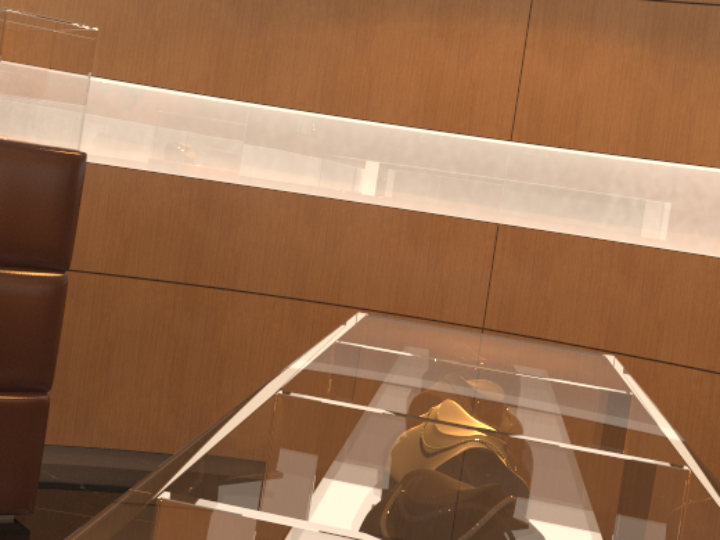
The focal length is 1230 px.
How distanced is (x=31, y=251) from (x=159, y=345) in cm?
133

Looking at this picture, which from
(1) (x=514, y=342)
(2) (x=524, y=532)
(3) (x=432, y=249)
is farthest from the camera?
(3) (x=432, y=249)

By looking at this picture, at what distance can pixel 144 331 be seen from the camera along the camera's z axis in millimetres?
5886

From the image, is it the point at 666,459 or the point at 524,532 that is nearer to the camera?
the point at 524,532

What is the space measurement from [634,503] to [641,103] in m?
4.72

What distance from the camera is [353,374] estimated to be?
198 cm

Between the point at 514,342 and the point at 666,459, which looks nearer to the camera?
the point at 666,459

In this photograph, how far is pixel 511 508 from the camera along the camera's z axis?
4.18 feet

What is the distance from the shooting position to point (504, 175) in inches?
238

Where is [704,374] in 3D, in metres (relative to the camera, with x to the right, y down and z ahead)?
(1.55, 0.46, 5.80)

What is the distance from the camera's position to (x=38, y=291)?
4748 millimetres

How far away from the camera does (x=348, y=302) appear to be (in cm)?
609

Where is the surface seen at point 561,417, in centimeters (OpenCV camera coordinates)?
(30, 22, 190)

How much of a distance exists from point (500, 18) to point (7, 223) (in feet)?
8.77

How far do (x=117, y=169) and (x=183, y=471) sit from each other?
4.69 m

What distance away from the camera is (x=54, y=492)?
5.38m

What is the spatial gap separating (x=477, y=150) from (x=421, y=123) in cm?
30

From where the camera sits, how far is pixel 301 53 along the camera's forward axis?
5.95 meters

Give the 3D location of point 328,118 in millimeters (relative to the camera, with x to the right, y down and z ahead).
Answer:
(-152, -744, 6011)

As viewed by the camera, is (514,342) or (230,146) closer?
(514,342)

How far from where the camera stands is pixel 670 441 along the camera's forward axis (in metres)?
1.86

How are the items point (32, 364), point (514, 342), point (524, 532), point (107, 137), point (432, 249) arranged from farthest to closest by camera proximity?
point (432, 249)
point (107, 137)
point (32, 364)
point (514, 342)
point (524, 532)

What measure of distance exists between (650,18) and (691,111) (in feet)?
1.57
